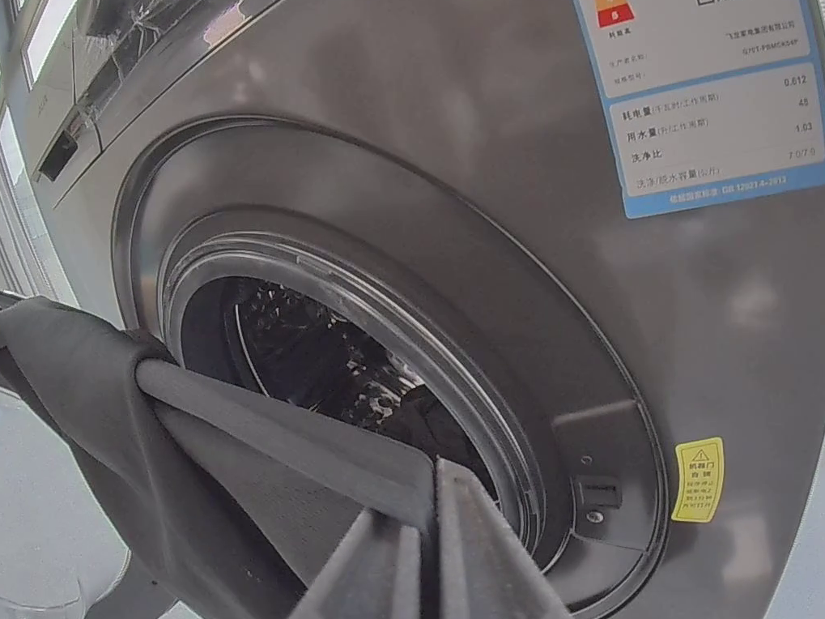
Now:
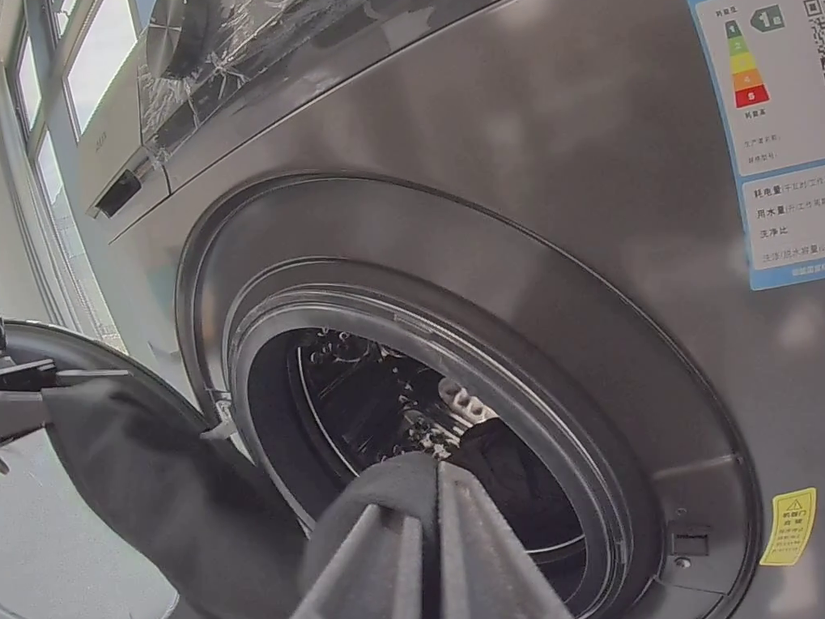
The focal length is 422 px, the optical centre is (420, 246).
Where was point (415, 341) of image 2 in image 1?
[320, 285]
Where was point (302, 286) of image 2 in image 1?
[223, 235]
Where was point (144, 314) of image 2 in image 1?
[89, 276]
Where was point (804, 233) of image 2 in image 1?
[684, 160]
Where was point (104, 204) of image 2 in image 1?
[46, 168]
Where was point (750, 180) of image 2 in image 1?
[618, 102]
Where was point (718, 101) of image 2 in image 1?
[581, 23]
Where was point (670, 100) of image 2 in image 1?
[536, 26]
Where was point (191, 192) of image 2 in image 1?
[120, 147]
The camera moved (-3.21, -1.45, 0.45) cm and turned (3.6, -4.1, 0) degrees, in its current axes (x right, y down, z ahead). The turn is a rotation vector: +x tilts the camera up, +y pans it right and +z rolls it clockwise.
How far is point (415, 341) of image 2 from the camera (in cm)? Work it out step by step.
In image 1: (320, 285)
Lens distortion: small
With the camera's turn undone = (320, 285) rotated by (-3.6, 4.1, 0) degrees = (351, 311)
Disparity in x = 351 - 415 = -64 px
Pixels from centre = 351 - 420 = -69 px
Depth = (focal length · move right - pixels from centre · move ahead) / disparity = (422 · (-3.21) - (-69) · 0.45) / (-64) = (-1354.62 - (-31.05)) / (-64) = -1323.57 / (-64) = 20.7 cm
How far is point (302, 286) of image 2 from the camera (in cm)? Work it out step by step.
In image 1: (223, 235)
Lens distortion: too large to triangulate
Depth ≈ 23.8 cm
